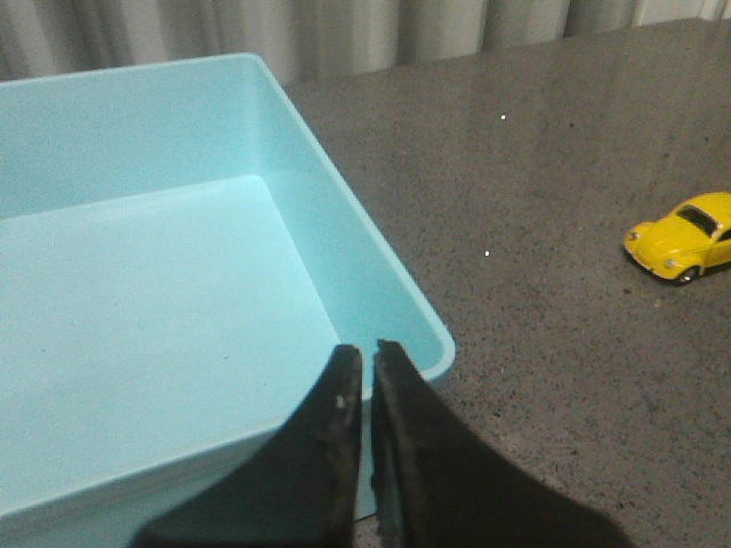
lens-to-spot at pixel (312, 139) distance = 31 centimeters
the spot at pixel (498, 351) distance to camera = 33 centimeters
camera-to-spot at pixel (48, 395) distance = 30 centimeters
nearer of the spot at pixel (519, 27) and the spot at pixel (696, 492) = the spot at pixel (696, 492)
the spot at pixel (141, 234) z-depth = 40 centimeters
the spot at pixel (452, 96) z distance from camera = 60 centimeters
